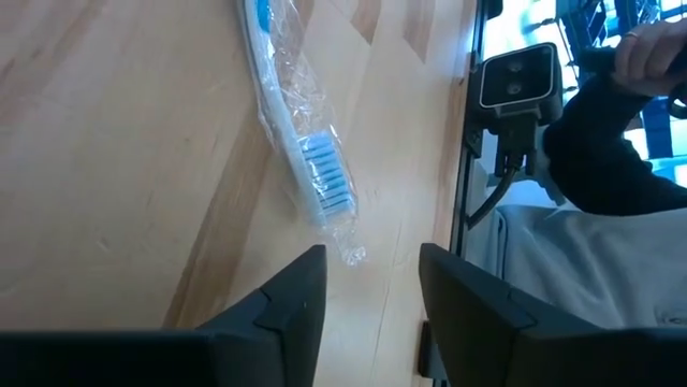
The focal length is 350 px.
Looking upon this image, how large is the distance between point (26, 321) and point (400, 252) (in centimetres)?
11.8

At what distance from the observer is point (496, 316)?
0.209 feet

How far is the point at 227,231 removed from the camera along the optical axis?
0.09 metres

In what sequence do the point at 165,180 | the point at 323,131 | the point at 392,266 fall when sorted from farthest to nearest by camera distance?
1. the point at 392,266
2. the point at 323,131
3. the point at 165,180

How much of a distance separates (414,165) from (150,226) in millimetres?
114

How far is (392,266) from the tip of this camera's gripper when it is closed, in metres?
0.04

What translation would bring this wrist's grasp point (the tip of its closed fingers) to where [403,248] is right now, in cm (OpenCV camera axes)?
(1.4, 0.3, 3.9)

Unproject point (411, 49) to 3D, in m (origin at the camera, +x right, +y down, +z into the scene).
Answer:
(0.031, -0.070, 0.165)

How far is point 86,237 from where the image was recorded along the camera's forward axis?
0.07m

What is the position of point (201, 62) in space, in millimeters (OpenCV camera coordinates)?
(-38, -35, 90)

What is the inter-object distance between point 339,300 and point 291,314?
0.06 m

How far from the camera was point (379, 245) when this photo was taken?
13.8 centimetres

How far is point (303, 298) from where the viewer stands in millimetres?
70

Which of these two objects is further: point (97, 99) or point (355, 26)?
point (355, 26)

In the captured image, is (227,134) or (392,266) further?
(392,266)

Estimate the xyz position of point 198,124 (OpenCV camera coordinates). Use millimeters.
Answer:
(-38, -19, 89)

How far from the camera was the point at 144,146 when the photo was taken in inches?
3.13

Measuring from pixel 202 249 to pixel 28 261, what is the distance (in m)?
0.03

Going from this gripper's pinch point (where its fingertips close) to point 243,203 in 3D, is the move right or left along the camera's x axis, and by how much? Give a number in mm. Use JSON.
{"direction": "left", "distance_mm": 39}

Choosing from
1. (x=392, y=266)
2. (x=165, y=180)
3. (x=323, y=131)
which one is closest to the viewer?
(x=165, y=180)

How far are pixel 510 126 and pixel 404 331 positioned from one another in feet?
0.50

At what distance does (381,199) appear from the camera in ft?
0.46

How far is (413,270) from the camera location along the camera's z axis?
0.15 metres

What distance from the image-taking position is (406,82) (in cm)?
16.0

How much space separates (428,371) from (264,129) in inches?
4.93

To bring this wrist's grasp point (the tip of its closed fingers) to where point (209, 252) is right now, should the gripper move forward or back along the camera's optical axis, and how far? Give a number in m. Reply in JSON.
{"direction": "back", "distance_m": 0.021}

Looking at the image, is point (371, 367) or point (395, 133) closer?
point (371, 367)
